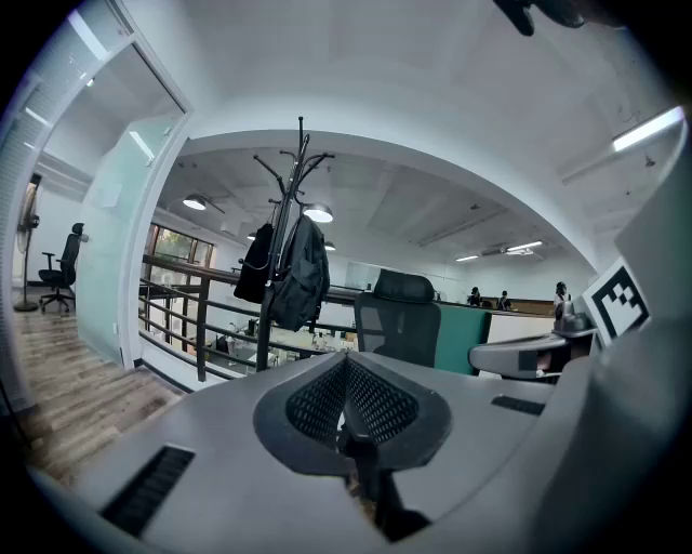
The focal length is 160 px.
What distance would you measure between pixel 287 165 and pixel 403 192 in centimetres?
270.9

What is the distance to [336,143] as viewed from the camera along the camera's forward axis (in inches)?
42.87

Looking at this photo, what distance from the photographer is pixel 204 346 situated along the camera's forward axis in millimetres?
917

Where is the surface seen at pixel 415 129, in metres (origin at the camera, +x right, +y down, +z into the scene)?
(0.596, -1.218, 1.030)

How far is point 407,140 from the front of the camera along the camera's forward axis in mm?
1023

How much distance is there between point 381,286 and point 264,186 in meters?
4.174

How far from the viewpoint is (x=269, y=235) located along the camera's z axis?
63.5cm

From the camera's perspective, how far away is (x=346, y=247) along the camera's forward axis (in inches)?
231.48

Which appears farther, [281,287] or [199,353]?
[199,353]

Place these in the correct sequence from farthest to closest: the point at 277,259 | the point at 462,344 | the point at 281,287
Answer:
1. the point at 462,344
2. the point at 277,259
3. the point at 281,287

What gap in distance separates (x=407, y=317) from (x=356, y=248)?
17.128 ft

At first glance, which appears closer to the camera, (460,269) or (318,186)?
(318,186)

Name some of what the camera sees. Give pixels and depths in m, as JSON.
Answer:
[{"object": "dark garment", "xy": [257, 262], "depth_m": 0.622}, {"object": "bag", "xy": [301, 275], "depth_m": 0.521}]

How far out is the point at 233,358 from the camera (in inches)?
36.38

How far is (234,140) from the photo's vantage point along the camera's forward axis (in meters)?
1.024

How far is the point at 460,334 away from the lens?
93.7 cm

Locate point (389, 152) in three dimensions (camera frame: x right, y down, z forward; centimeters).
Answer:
(36.3, -98.4, 110.2)

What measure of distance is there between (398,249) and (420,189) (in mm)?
2879
